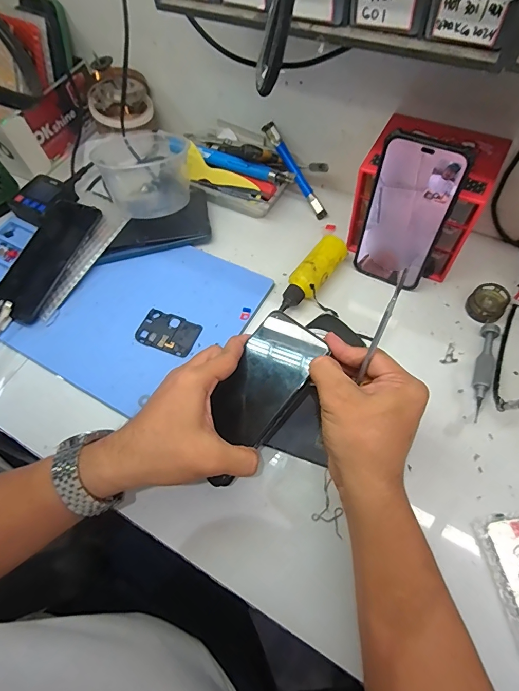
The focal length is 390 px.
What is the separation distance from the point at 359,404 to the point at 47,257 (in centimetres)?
41.7

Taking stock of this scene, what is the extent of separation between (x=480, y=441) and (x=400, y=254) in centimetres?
20.7

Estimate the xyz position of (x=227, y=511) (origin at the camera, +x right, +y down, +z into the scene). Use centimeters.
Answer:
(-2.9, 15.2, 35.4)

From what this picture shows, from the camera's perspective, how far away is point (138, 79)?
21.16 inches

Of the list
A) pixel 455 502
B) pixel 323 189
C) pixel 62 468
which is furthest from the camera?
pixel 323 189

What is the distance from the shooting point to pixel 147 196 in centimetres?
51.5

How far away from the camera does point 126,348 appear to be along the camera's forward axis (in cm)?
43.4

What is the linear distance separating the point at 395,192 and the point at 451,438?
245 millimetres

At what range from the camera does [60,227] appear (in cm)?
49.2

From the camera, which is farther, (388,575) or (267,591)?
(267,591)

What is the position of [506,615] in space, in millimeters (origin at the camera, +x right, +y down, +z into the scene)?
(193, 211, 302)

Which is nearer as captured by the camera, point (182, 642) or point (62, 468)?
point (62, 468)

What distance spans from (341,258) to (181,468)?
30.0 centimetres

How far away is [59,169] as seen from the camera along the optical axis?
612 mm

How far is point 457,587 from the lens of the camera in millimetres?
315

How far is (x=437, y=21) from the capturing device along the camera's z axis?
256 mm

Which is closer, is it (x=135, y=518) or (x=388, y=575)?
(x=388, y=575)

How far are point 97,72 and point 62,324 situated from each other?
341 mm

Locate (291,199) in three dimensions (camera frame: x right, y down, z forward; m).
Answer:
(0.045, -0.204, 0.540)

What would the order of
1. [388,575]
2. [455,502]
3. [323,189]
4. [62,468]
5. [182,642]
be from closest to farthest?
[388,575] → [62,468] → [455,502] → [182,642] → [323,189]

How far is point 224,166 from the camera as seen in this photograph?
513 millimetres

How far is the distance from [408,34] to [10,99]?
0.43 meters

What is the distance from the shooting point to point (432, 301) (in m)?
0.44
